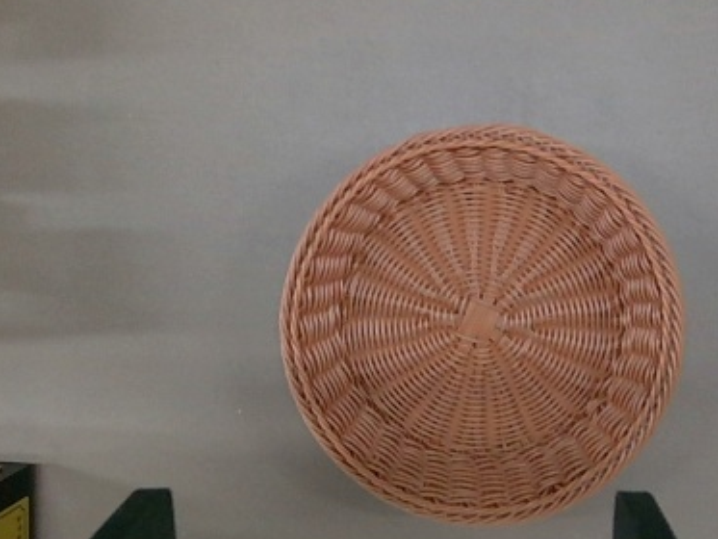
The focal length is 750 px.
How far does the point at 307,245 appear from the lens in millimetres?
553

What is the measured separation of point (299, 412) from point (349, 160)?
0.209m

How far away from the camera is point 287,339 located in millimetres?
561

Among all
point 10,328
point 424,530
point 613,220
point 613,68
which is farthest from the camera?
point 10,328

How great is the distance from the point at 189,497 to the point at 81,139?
30.6 centimetres

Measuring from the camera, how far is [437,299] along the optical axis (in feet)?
1.929

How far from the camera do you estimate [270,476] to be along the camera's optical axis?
62.9 cm

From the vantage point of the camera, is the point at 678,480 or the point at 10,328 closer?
the point at 678,480

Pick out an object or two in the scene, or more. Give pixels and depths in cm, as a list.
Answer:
- empty basket [478, 320]: 58.2 cm

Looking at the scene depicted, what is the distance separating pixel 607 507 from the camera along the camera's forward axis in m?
0.586

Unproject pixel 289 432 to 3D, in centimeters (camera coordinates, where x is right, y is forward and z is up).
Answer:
(-5.5, 62.4, -13.3)

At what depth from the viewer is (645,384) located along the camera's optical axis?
1.737 feet

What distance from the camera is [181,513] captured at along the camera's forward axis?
64.3 centimetres

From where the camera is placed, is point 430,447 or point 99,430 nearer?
point 430,447

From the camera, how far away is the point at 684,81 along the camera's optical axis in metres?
0.555

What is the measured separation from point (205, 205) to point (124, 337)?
0.129 meters

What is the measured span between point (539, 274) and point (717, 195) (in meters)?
0.154

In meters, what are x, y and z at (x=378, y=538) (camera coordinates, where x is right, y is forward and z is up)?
(0.017, 0.618, -0.221)
